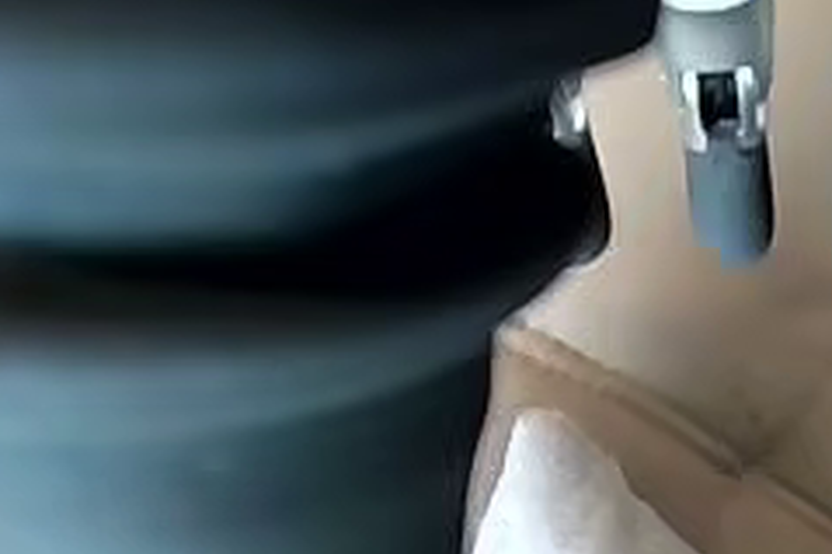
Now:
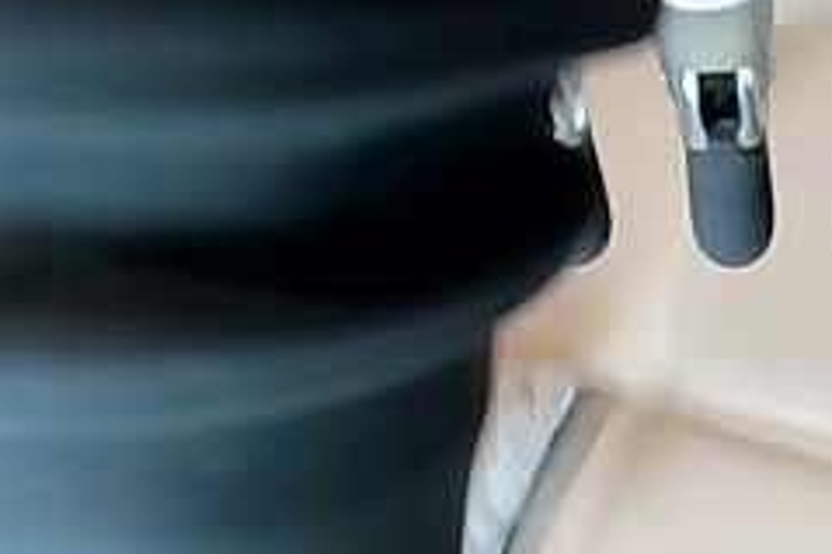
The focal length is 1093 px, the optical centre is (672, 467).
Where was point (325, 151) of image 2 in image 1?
on the gripper
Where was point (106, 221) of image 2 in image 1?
on the gripper
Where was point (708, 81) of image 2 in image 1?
on the gripper
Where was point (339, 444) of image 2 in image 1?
on the gripper
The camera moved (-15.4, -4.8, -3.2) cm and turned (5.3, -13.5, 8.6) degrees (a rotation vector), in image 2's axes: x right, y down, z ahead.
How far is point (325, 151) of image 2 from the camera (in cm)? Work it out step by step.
Match in image 1: it moves with the camera, so can't triangulate
Depth ≈ 5.0 cm
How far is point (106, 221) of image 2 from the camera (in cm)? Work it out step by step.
Match in image 1: it moves with the camera, so can't triangulate
Depth ≈ 4.8 cm
